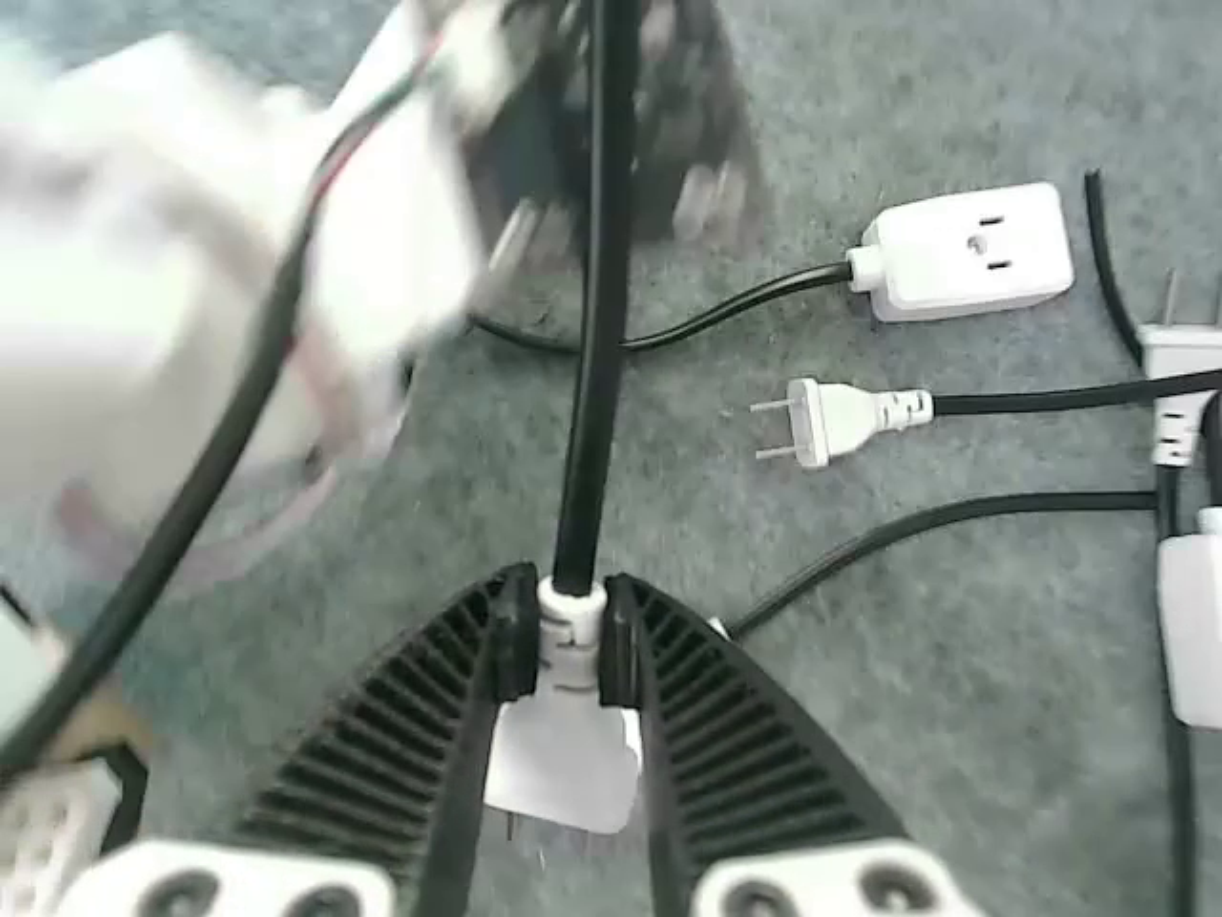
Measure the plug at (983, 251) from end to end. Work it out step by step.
True size ~ 5.6 cm
Edge pixels: (853, 269), (1065, 240)
Size in pixels = sqrt((1065 - 853)**2 + (269 - 240)**2) = 214 px
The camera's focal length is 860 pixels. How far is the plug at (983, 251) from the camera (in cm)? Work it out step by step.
Depth = focal length * true size / size in pixels = 860 * 5.6 / 214 = 22.5 cm
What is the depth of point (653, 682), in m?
0.108
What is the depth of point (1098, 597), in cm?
24.1
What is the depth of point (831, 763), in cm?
9.2
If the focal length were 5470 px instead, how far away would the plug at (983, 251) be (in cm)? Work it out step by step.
Depth = focal length * true size / size in pixels = 5470 * 5.6 / 214 = 143.1 cm
